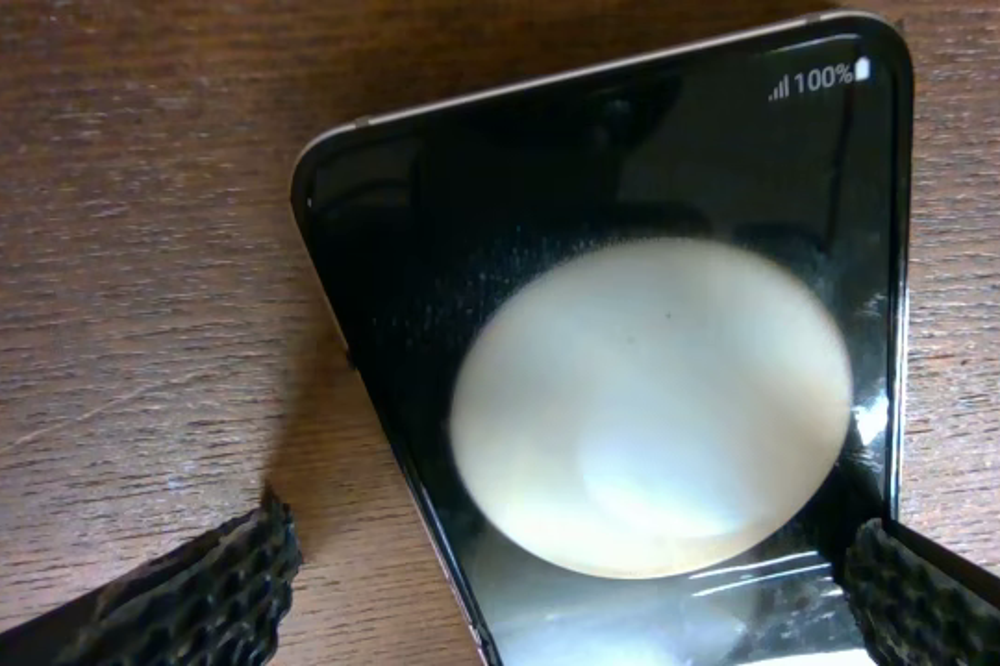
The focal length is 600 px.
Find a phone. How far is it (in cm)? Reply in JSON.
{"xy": [728, 139], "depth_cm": 7.0}
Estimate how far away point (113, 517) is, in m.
0.09
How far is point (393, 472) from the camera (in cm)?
9.3
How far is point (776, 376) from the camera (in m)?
0.08
